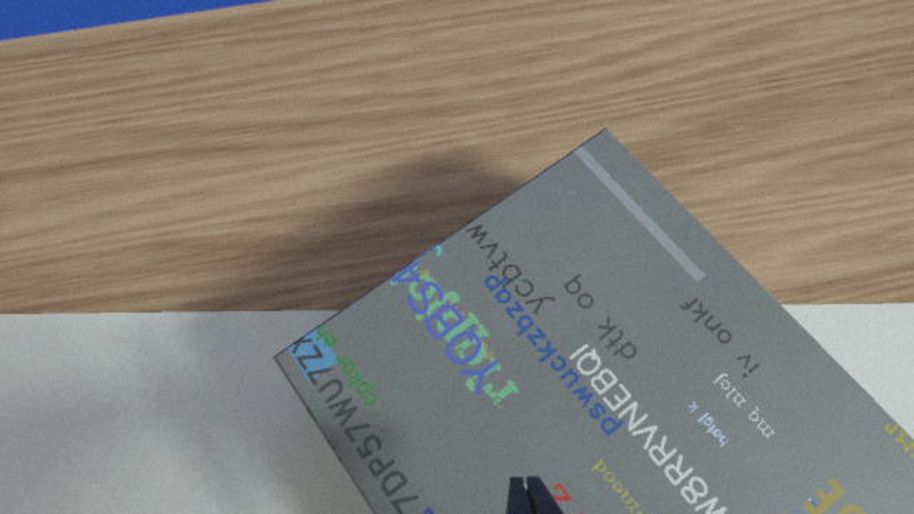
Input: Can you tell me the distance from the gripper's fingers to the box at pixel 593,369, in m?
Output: Roughly 0.041 meters.
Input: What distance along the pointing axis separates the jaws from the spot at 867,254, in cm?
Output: 9.8 centimeters.
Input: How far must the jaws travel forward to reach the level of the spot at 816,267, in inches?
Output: About 3.8 inches, forward only.
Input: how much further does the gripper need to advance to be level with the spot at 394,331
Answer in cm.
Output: Close to 4.2 centimeters.
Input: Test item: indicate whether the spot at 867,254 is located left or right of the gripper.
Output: Confirmed: right.
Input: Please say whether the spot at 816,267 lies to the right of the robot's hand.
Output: Yes
